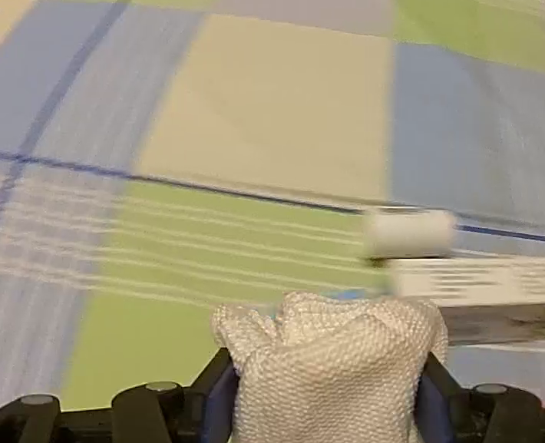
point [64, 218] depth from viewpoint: 11.5 inches
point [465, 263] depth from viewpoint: 9.8 inches
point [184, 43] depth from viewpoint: 15.3 inches
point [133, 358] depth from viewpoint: 9.8 inches
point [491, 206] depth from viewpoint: 12.6 inches
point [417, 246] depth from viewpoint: 10.9 inches
